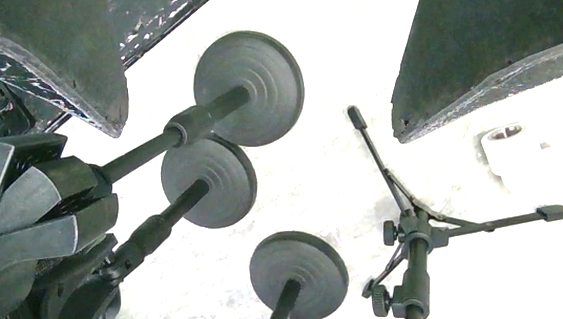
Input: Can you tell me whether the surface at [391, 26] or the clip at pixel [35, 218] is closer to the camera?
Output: The clip at pixel [35, 218]
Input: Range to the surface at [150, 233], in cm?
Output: Around 37.0 centimetres
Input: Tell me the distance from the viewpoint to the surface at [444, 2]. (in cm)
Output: Around 11.6 centimetres
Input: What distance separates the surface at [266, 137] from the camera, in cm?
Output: Around 44.7 centimetres
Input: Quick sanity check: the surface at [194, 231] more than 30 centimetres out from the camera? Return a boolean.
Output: True
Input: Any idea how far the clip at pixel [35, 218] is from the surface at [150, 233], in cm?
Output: Around 22.6 centimetres
